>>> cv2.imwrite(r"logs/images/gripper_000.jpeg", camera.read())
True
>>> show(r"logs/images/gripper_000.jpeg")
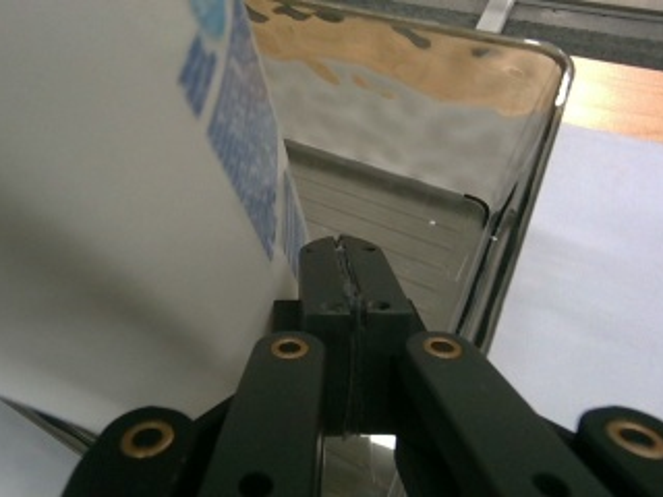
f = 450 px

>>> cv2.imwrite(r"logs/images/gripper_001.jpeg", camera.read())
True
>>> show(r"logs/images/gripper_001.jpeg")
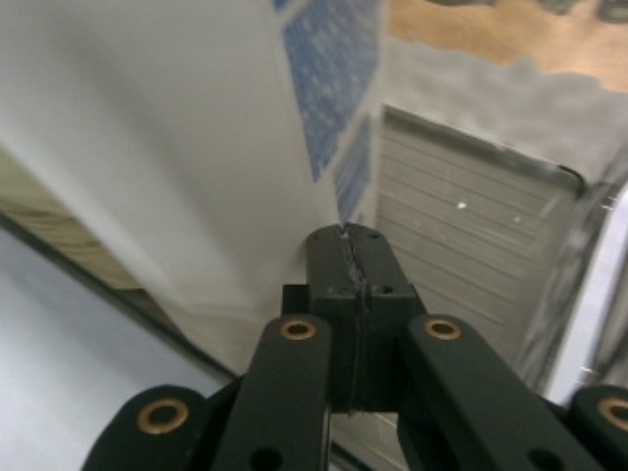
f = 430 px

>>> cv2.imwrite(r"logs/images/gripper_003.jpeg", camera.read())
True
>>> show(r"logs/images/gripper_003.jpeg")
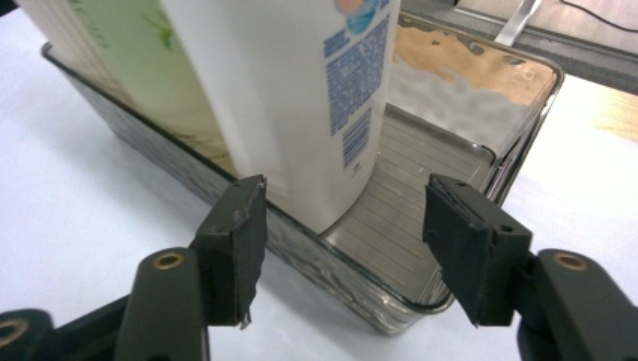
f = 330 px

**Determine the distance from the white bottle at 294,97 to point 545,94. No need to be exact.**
145 mm

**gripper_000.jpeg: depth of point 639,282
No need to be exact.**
182 mm

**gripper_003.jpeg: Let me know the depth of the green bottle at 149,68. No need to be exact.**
131 mm

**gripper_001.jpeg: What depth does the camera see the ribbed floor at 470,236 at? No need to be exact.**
176 mm

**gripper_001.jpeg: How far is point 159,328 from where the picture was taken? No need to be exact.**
167 mm

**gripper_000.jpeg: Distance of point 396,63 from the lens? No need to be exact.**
168 mm

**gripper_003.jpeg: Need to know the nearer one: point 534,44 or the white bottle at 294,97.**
the white bottle at 294,97

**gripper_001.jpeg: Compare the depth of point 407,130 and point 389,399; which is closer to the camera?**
point 389,399

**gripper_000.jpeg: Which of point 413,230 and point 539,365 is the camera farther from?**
point 413,230

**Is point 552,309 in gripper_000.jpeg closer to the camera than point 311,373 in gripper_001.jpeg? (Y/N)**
N

